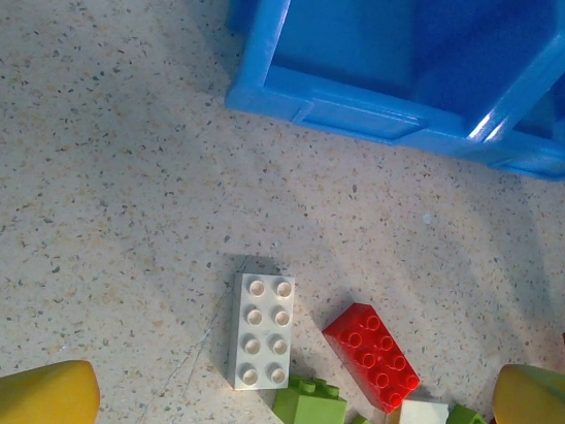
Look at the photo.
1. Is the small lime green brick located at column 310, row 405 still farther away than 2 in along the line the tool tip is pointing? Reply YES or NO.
YES
